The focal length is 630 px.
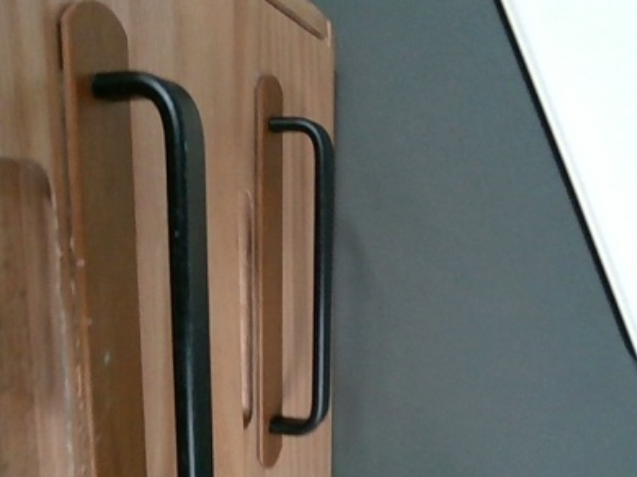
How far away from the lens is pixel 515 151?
0.42 metres

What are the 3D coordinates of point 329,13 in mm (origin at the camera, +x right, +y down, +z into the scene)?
(6, -155, 455)

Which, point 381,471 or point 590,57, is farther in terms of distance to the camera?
point 381,471

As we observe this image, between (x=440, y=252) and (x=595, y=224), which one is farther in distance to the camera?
(x=440, y=252)

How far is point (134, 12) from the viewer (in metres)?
0.22

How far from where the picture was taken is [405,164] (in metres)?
0.45

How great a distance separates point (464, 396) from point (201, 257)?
0.996 ft

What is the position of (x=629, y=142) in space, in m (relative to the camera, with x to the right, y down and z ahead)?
(0.188, -0.057, 0.403)

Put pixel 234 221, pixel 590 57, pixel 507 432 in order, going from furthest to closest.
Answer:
pixel 507 432 > pixel 590 57 > pixel 234 221

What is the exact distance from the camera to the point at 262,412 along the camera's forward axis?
0.33 metres

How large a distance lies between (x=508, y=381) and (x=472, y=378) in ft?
0.08

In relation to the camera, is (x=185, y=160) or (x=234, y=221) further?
(x=234, y=221)

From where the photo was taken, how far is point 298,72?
380 millimetres

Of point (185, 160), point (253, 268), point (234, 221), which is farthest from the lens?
point (253, 268)

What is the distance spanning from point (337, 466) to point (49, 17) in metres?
0.39

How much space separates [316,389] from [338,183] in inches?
6.87

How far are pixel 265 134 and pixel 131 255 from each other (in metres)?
0.14

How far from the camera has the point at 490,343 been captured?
0.44 m

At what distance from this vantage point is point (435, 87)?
1.435 ft

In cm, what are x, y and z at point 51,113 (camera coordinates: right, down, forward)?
(-7.7, -3.6, 17.9)

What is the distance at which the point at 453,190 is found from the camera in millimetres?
437

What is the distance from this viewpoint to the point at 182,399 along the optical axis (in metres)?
0.19
